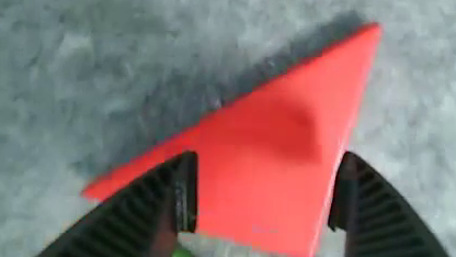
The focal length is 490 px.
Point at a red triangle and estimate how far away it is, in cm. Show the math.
Location: (269, 151)
Endpoints: (229, 106), (313, 255)
Span in the image = √((313 − 229)² + (255 − 106)²) = 171 px
True span ≈ 4.8 cm
Distance from the camera = focal length × true span ÷ span in the image = 490 × 4.8 ÷ 171 = 13.8 cm
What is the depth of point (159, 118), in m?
0.146
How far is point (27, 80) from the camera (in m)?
0.147
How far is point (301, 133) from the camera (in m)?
0.138
